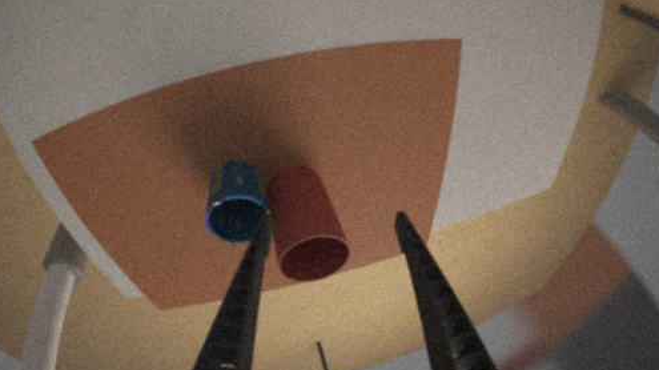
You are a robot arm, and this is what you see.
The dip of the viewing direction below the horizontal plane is 49°.
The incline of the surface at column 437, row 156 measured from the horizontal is 0°.
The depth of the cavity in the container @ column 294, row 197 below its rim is 13 cm.
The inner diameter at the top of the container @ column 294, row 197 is 8 cm.
